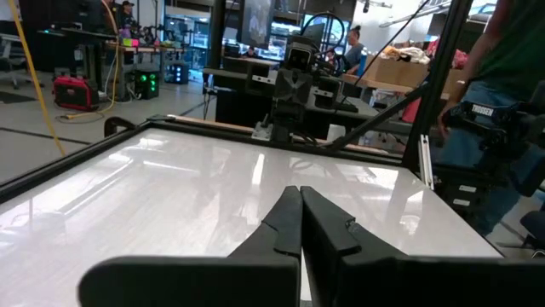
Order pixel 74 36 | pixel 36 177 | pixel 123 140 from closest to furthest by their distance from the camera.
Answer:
1. pixel 36 177
2. pixel 123 140
3. pixel 74 36

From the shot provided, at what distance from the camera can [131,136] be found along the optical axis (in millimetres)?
695

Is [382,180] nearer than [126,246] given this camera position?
No

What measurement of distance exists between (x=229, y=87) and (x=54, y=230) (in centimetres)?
94.2

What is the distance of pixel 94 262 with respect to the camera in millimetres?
317

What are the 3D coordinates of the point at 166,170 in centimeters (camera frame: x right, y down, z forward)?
(-21.9, 2.9, 55.7)

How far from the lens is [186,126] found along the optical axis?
809 mm

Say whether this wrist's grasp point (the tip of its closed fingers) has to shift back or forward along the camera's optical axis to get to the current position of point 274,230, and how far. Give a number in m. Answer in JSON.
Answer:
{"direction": "back", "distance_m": 0.040}

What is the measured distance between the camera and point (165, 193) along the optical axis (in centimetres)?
47.9

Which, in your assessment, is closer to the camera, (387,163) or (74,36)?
(387,163)

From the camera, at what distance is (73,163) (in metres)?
0.515

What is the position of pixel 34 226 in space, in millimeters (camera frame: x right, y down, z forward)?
(-313, 91, 355)

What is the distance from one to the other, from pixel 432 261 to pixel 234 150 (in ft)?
2.265

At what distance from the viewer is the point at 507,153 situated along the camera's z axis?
73.3 cm

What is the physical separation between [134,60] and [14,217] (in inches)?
198.43

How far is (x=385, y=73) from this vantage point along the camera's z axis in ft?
8.025

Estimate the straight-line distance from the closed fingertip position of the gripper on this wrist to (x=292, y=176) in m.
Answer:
0.517

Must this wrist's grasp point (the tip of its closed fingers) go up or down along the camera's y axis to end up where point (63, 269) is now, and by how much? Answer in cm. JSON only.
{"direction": "down", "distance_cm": 10.5}

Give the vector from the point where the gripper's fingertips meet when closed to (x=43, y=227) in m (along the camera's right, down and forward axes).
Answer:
(-0.312, 0.073, 0.246)

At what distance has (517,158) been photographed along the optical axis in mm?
726

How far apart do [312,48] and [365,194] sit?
330 mm

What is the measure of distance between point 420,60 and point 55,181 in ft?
8.935

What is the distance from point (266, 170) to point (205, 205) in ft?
0.651

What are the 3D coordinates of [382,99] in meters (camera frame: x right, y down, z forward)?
(0.986, -0.521, 2.512)

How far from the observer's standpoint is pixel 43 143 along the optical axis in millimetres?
2664

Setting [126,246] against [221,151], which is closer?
[126,246]

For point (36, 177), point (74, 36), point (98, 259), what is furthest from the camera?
point (74, 36)
